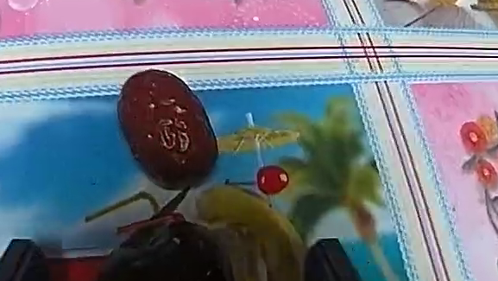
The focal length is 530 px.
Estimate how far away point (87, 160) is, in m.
0.14
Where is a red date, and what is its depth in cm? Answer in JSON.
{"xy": [164, 124], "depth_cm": 13.2}
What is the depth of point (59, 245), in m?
0.13
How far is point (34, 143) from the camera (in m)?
0.14
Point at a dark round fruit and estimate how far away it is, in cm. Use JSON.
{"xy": [168, 280], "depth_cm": 10.6}
